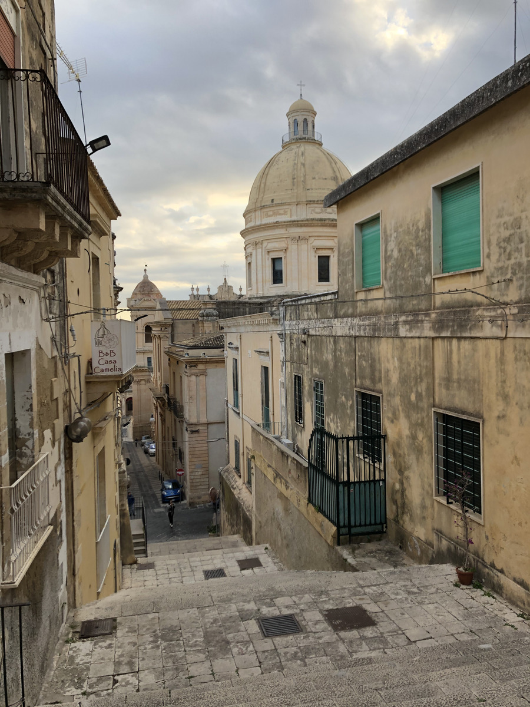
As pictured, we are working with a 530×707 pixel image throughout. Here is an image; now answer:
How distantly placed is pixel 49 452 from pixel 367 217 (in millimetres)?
6828

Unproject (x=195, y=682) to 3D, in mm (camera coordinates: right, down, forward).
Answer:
(-609, 2873, 4824)

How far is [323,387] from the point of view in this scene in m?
12.7

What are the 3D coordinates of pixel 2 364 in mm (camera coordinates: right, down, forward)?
(-2328, 102, 4891)

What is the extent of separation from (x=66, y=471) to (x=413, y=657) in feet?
16.5

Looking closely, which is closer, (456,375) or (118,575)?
(456,375)

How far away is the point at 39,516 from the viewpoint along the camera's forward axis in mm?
5523

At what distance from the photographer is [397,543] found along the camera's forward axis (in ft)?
29.6

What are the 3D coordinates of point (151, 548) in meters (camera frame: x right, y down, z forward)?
(-3.64, 6.26, 17.72)

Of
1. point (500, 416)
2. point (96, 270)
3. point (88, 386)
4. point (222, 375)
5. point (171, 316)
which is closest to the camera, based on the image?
point (500, 416)

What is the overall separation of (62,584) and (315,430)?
204 inches

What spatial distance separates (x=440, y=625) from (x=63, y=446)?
16.8 ft

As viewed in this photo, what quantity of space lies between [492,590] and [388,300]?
4.65 meters

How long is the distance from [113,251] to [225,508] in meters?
12.3

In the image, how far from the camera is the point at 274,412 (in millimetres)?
17594

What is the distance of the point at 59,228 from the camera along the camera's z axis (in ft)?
18.1

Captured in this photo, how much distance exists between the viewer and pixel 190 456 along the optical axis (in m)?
28.9

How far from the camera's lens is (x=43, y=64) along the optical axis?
6.66m

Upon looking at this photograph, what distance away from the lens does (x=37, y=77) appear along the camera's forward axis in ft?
19.3

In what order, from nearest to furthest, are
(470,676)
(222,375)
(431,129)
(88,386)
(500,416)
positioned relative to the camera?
(470,676) → (500,416) → (431,129) → (88,386) → (222,375)

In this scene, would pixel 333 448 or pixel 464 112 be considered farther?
pixel 333 448

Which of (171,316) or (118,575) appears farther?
(171,316)

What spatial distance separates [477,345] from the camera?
697 cm
